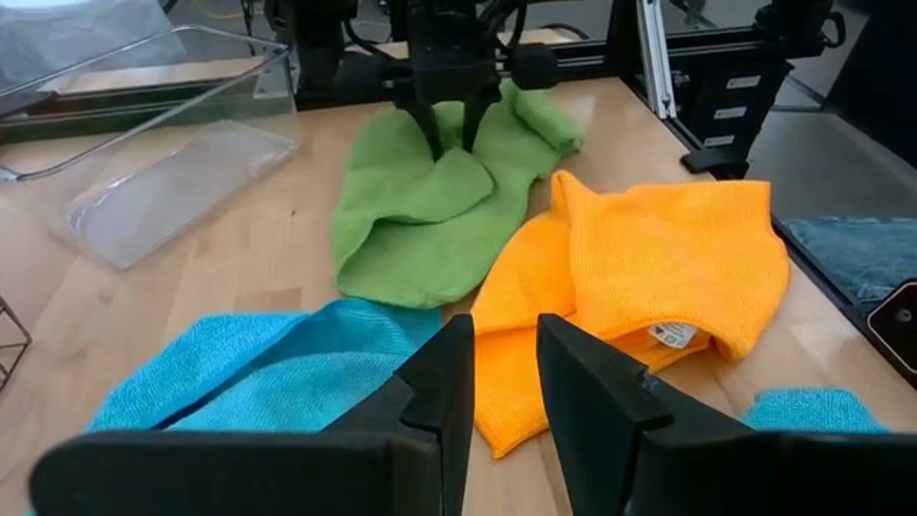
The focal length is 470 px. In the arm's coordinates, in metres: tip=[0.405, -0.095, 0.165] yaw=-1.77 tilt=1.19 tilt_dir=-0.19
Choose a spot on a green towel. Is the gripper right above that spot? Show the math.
Green towel: at (427, 215)
Spot straight below the gripper: below the image
Error right in the image ≈ -0.043 m
Error up in the image ≈ 0.249 m
Image right, in the arm's axes = (cos(yaw), sin(yaw)) = (cos(-1.77), sin(-1.77)) = (-0.198, -0.980)
Image up, in the arm's axes = (-sin(yaw), cos(yaw)) = (0.980, -0.198)
Move = error right × image right + error up × image up = -0.043 × (-0.198, -0.980) + 0.249 × (0.980, -0.198) = (0.253, -0.007) m
New position = tip + move = (0.405, -0.095) + (0.253, -0.007) = (0.658, -0.102) m
Length of the move = √(0.253² + (-0.007)²) = 0.253 m
Lined up (within 0.02 m)? 0.253 ≥ 0.02, so no
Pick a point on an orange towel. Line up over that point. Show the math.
Orange towel: at (654, 255)
Spot straight below the gripper: below the image
Error right in the image ≈ 0.112 m
Error up in the image ≈ 0.158 m
Image right, in the arm's axes = (cos(yaw), sin(yaw)) = (cos(-1.77), sin(-1.77)) = (-0.198, -0.980)
Image up, in the arm's axes = (-sin(yaw), cos(yaw)) = (0.980, -0.198)
Move = error right × image right + error up × image up = 0.112 × (-0.198, -0.980) + 0.158 × (0.980, -0.198) = (0.133, -0.141) m
New position = tip + move = (0.405, -0.095) + (0.133, -0.141) = (0.538, -0.236) m
Length of the move = √(0.133² + (-0.141)²) = 0.194 m
Already lined up (within 0.02 m)? 0.194 ≥ 0.02, so no
